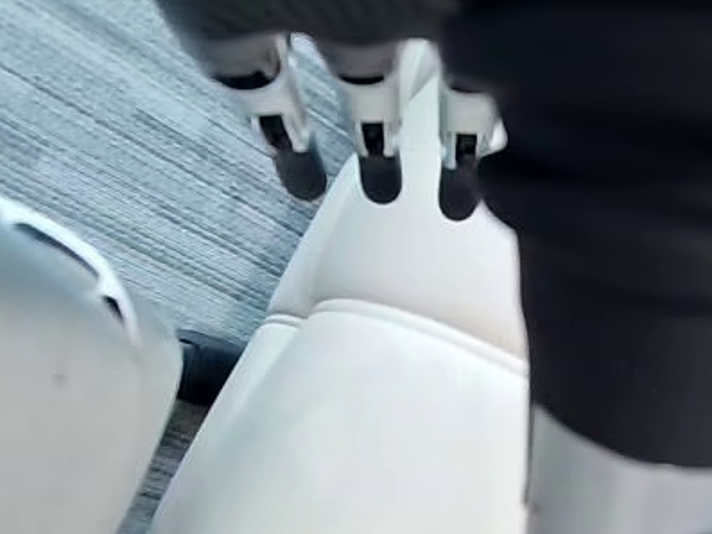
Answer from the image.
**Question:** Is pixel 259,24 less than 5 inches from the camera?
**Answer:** yes

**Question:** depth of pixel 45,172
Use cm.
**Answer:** It's 54.4 centimeters away.

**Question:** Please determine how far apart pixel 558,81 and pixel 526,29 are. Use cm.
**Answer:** Approximately 0.6 centimeters.

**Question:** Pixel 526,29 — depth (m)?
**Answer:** It's about 0.048 meters away.

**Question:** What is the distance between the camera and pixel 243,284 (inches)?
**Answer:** The depth is 23.0 inches.

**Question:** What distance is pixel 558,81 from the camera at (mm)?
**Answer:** Its depth is about 46 millimeters.

